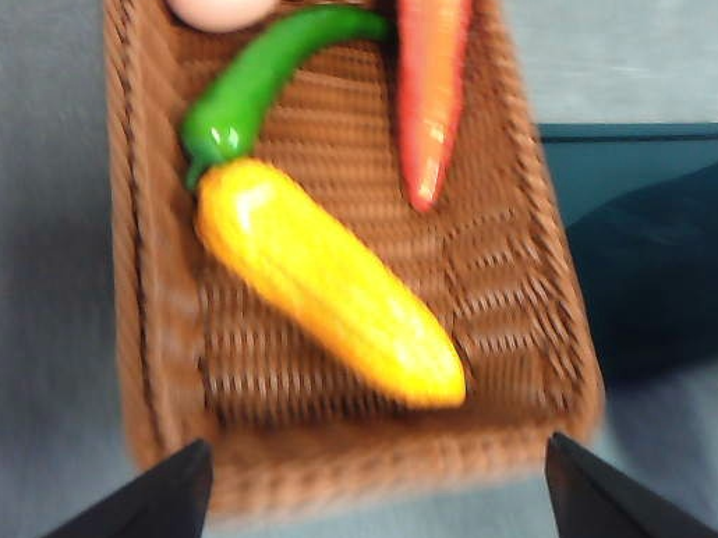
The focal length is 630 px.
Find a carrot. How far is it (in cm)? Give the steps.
Pixel: (434, 71)
Endpoints: (398, 89), (463, 89)
Size in pixels = 463 - 398 = 65 px
Real size: about 3.5 cm
Depth = focal length * real size / size in pixels = 630 * 3.5 / 65 = 33.9 cm
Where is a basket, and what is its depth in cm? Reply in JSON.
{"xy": [510, 287], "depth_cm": 31.0}
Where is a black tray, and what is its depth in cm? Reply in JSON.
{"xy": [678, 246], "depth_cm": 42.4}
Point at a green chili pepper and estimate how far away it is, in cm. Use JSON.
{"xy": [261, 84], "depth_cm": 30.1}
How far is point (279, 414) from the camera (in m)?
0.277
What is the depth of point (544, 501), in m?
0.327
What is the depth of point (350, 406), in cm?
29.1
